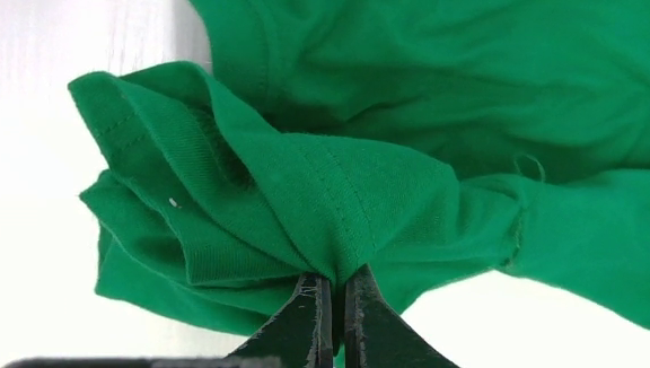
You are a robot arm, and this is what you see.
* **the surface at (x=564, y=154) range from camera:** 10.0 inches
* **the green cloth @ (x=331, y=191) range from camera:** 5.4 inches
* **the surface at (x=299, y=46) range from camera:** 8.4 inches
